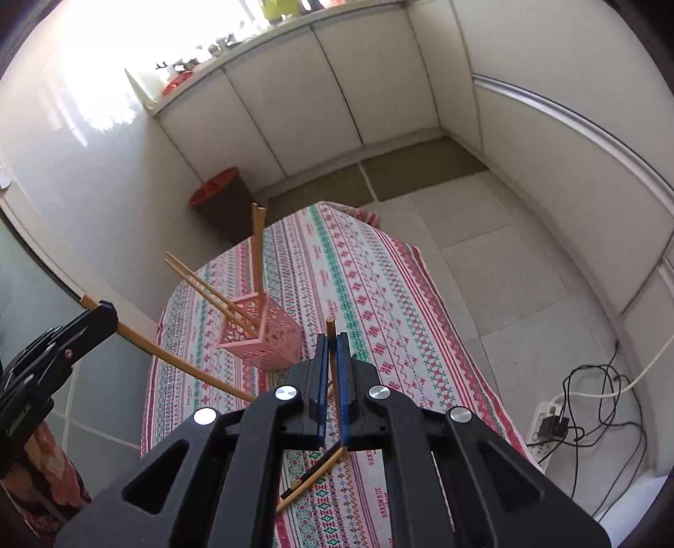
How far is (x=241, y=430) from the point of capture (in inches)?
2.36

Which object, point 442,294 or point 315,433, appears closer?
point 315,433

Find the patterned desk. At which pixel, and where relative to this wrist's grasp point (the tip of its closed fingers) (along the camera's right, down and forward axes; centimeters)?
(379, 295), offset (6.9, -1.1, 25.5)

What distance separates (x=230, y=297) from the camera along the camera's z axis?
517mm

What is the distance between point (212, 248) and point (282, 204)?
0.40m

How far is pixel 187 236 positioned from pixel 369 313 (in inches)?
35.95

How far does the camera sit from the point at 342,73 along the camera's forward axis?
0.83m

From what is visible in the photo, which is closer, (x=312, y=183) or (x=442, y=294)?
(x=442, y=294)

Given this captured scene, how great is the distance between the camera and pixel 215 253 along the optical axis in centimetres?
112.6

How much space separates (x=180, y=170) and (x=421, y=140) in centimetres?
117.0

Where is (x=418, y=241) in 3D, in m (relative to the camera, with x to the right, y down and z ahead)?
(0.262, -0.113, 0.763)

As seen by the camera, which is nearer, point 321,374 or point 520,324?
point 321,374

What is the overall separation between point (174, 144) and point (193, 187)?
0.821 feet

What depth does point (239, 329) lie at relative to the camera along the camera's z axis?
0.35 meters

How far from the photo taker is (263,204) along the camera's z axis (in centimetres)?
128.5

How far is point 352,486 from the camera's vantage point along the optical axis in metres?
0.23

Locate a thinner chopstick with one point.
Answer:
(332,337)

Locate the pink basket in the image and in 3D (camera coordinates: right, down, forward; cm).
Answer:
(270, 342), at (-7.6, 7.7, 30.3)

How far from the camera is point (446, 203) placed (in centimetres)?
81.5

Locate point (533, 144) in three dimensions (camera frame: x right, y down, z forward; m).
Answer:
(0.521, -0.348, 0.453)
